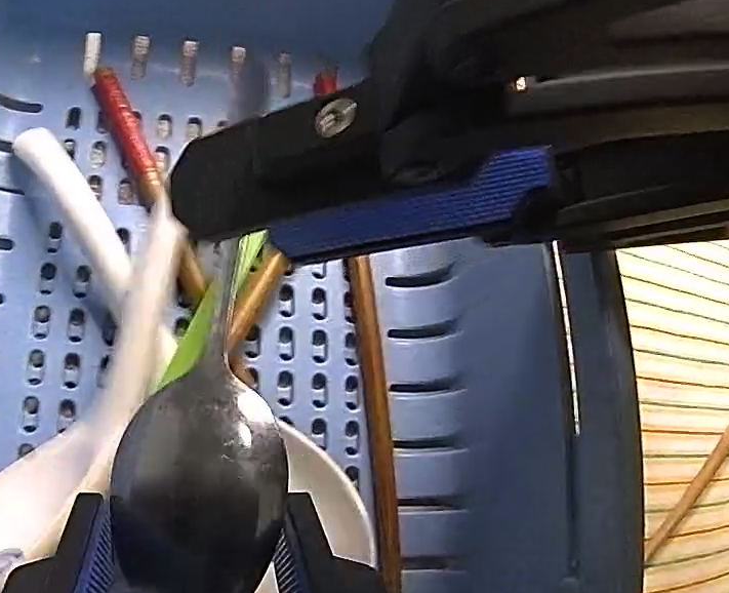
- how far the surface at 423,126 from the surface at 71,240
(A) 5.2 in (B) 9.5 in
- (A)
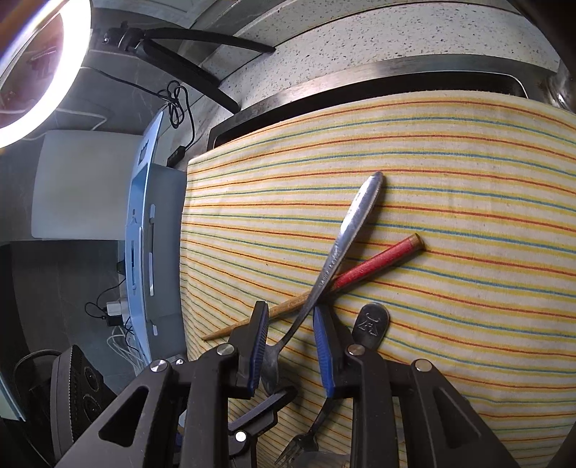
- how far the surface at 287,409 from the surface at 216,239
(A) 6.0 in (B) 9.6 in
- (A)
